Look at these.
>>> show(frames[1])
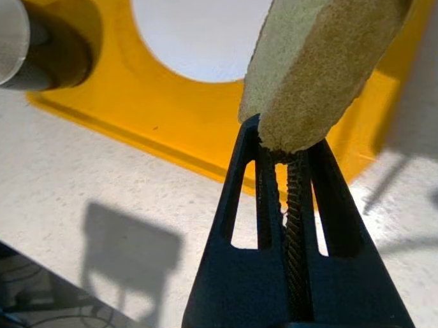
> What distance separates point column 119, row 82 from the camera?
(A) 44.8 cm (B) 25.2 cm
A
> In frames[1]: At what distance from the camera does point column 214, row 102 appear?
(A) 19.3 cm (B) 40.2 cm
B
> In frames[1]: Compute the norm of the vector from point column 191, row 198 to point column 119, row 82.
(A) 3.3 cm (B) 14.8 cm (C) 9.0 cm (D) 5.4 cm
B
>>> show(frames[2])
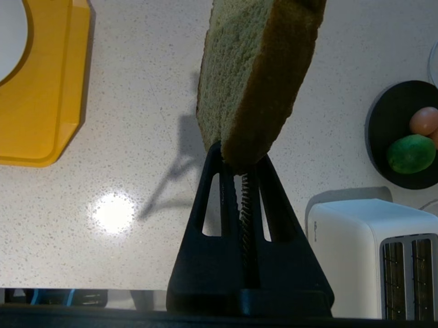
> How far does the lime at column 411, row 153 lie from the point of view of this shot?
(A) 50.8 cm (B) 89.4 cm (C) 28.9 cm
A
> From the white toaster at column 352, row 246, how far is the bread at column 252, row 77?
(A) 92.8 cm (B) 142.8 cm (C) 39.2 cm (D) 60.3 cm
C
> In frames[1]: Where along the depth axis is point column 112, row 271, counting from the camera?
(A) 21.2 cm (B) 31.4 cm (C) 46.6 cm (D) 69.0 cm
C
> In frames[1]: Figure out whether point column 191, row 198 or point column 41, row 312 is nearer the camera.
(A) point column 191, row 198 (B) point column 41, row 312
A
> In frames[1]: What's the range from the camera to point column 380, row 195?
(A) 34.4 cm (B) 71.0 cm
A
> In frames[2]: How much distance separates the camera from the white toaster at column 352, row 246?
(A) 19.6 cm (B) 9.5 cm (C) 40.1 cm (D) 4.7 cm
C
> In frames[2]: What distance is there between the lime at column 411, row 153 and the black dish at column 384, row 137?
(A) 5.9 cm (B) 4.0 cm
A
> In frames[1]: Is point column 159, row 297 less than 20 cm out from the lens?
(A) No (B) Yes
A
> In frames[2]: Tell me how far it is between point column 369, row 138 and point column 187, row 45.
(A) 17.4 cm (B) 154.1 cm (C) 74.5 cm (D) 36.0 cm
D
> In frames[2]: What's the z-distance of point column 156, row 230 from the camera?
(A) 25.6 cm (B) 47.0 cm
B
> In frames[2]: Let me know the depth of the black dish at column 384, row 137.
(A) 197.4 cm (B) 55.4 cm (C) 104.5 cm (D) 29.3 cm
B
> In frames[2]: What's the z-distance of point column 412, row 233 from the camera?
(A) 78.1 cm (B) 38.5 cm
B
